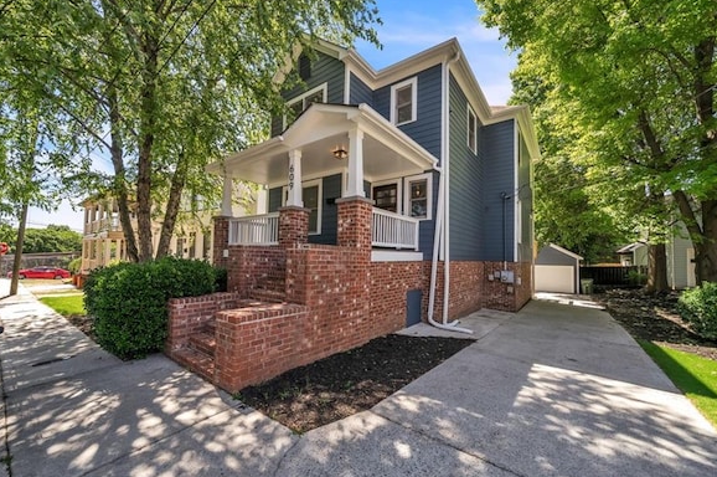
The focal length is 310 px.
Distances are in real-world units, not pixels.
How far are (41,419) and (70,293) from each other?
14.3 metres

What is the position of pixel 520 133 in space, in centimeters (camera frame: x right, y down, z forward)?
(585, -377, 1127)

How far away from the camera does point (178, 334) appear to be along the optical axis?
5.02 m

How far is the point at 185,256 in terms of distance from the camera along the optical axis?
18.0 metres

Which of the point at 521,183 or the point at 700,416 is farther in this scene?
the point at 521,183

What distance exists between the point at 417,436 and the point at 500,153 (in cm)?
1000

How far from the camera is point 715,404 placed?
364 cm

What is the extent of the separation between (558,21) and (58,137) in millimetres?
12400

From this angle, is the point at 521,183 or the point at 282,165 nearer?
the point at 282,165

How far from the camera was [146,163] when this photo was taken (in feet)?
23.7

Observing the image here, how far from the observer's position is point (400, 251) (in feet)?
22.6

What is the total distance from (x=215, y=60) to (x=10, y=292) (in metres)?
15.6

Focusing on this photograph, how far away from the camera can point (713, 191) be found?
8.47m

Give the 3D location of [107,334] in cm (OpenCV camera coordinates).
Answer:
(-398, 153, 490)

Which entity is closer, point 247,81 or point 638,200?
point 247,81

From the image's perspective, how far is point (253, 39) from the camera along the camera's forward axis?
6951mm

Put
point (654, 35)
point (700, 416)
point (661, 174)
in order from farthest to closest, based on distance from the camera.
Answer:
point (661, 174) → point (654, 35) → point (700, 416)

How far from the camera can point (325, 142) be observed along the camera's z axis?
6.21 m

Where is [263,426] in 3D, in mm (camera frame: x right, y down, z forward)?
(-924, 1836, 2984)

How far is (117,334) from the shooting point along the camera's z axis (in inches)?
189

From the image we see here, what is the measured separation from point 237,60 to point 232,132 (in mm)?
1657

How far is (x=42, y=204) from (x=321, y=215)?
23.5 feet

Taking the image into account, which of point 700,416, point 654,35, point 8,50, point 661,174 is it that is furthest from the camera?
point 661,174
